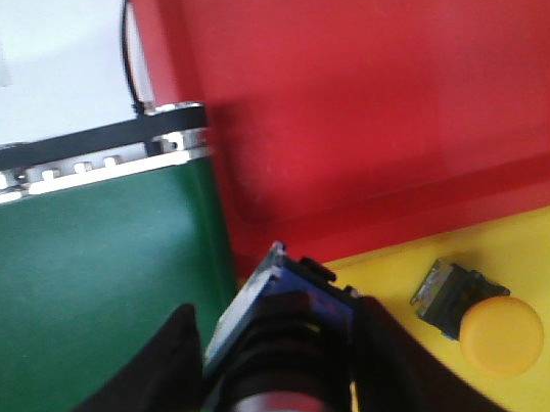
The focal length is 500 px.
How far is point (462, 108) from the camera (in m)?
0.291
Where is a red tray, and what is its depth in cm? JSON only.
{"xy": [392, 107], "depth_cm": 29.0}
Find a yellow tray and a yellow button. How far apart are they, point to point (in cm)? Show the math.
Yellow tray: at (544, 252), depth ≈ 30.3 cm
Yellow button: at (501, 333), depth ≈ 23.1 cm
Gap across the image ≈ 6.6 cm
Depth gap = 30.3 - 23.1 = 7.2 cm
Distance = sqrt(gap across the image^2 + depth gap^2) = sqrt(6.6^2 + 7.2^2) = 9.8 cm
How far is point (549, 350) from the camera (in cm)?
31.0
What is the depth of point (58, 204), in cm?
22.3
